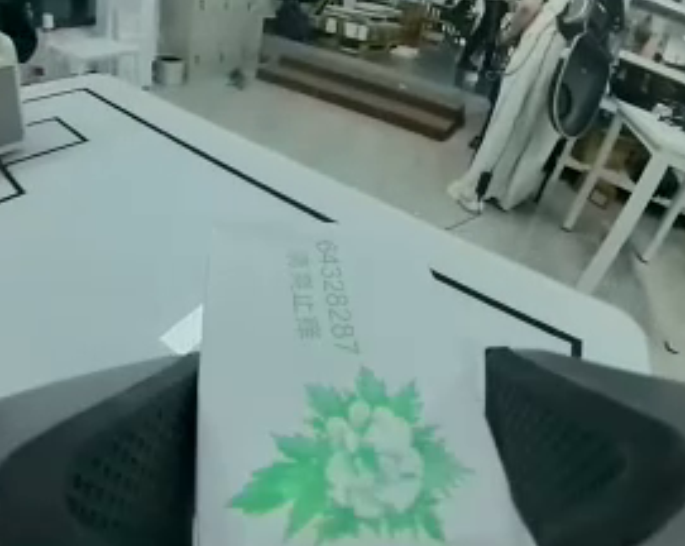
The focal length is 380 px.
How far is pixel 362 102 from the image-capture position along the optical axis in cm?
280.7

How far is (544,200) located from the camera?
7.258ft

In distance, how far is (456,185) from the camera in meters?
1.995

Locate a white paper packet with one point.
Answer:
(334,438)

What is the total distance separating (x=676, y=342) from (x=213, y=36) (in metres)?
3.516

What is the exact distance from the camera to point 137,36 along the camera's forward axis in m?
1.977

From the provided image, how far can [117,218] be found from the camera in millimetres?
212

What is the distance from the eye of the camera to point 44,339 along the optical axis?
146mm

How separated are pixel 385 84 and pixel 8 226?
10.767ft

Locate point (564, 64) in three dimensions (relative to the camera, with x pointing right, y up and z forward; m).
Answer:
(0.949, 0.829, 1.299)

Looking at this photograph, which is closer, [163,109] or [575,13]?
[163,109]

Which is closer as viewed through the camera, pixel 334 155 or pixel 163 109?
pixel 163 109

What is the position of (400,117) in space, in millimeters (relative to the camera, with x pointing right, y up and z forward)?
(454, 1179, 2733)

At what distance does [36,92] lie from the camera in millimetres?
310

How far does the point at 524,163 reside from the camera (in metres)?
1.782

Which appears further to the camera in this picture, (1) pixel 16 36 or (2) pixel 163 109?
(1) pixel 16 36

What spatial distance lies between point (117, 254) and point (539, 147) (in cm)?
199.0

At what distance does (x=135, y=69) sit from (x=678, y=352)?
11.226 feet
